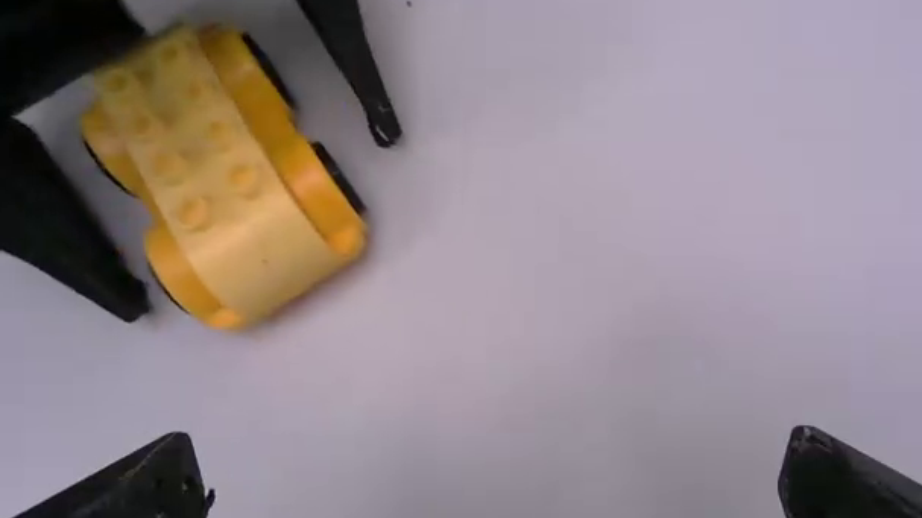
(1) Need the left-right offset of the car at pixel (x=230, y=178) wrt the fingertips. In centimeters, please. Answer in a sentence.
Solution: The horizontal offset in the image from the tool tip to the car at pixel (x=230, y=178) is 7.2 cm left.
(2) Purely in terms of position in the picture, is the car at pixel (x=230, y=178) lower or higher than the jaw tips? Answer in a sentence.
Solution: The car at pixel (x=230, y=178) is higher in the picture.
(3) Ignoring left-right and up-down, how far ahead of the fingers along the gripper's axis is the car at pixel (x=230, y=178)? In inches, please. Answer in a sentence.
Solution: Only counting the approach direction, the car at pixel (x=230, y=178) is forward of the fingertip plane by 3.3 in.
